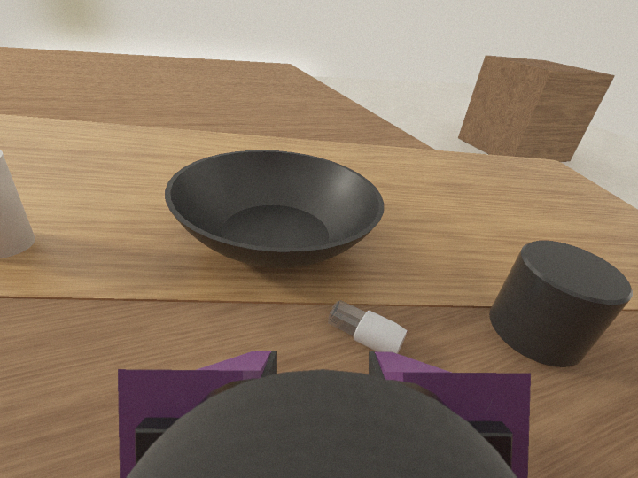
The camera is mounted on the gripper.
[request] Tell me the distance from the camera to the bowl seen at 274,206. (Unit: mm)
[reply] Around 261 millimetres
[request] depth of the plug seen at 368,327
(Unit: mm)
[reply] Around 166 millimetres
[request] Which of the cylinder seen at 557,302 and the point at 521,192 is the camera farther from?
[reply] The point at 521,192
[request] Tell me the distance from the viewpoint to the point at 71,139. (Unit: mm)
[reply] Around 329 millimetres
